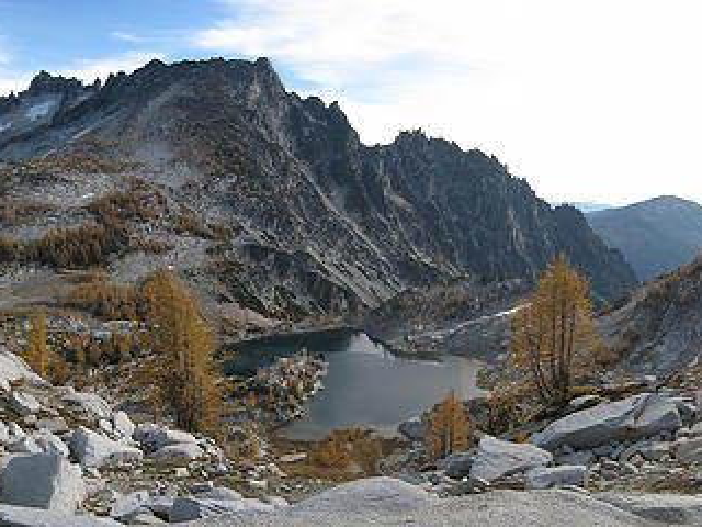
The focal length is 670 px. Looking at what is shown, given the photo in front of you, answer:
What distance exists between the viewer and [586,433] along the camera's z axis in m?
24.8

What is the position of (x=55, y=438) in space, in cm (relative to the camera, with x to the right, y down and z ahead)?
(-959, 567, 2190)

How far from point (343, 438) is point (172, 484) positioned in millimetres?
58986

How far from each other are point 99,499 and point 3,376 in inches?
509

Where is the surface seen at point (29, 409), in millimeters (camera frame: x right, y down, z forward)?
(-11658, 5295, 24439)

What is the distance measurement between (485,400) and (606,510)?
62.7m

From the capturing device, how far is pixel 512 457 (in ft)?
72.5

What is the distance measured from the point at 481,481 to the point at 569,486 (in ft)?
7.53

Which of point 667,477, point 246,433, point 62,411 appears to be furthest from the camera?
point 246,433

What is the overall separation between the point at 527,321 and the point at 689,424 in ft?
81.9

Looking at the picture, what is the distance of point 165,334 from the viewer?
45341 mm

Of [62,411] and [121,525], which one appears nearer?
[121,525]

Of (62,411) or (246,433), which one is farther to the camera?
(246,433)

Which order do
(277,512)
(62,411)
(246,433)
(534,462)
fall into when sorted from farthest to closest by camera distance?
(246,433)
(62,411)
(534,462)
(277,512)

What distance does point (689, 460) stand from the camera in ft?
63.1

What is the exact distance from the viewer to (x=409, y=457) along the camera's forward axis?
59.8 meters

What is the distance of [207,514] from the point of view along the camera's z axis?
14.7 meters

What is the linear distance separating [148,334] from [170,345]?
22.4 feet

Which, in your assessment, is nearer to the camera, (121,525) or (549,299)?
(121,525)

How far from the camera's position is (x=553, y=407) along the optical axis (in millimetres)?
36433

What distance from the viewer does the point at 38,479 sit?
1468 centimetres

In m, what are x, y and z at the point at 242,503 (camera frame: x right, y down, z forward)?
(-2.67, 5.92, 16.52)

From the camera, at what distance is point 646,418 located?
23.9 meters
